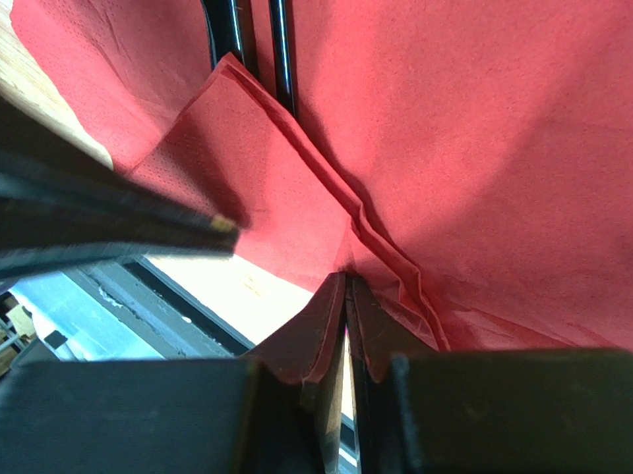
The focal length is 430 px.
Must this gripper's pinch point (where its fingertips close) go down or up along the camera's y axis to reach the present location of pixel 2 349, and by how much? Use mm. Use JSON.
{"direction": "down", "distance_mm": 1117}

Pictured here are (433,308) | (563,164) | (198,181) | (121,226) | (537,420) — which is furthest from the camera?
(198,181)

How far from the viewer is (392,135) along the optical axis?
0.328 ft

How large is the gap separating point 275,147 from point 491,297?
0.073 m

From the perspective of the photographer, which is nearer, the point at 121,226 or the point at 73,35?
the point at 121,226

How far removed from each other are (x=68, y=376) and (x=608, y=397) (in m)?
0.042

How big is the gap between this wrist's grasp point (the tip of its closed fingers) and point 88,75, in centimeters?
12.6

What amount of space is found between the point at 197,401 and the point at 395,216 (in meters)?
0.089

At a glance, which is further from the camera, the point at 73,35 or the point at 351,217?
the point at 73,35

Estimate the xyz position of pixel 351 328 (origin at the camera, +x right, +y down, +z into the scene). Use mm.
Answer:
(9, 22, 105)

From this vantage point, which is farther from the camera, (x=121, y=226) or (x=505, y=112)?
(x=121, y=226)

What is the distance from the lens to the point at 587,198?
0.080 meters

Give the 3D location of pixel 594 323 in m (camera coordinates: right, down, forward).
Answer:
(0.066, 0.021, 0.096)

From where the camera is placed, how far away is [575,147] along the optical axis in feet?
0.250

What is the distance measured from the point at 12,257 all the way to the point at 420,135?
9.0cm

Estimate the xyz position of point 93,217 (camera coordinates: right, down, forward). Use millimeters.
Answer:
(-51, -5, 102)

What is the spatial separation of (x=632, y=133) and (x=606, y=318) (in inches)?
1.81

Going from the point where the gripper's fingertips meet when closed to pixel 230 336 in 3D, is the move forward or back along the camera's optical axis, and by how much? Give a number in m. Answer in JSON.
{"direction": "forward", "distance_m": 0.133}

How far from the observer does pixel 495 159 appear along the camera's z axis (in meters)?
0.087

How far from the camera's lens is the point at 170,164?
0.153 meters

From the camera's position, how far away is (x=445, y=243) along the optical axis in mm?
109

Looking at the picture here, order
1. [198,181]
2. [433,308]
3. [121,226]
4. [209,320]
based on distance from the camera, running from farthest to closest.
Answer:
[209,320] → [198,181] → [433,308] → [121,226]

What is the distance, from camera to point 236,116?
12.4cm

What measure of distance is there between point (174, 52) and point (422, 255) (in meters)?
0.095

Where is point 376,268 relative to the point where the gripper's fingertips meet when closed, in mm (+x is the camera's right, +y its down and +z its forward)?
(7, -7, -20)

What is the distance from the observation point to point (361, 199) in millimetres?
118

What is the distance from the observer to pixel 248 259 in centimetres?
17.3
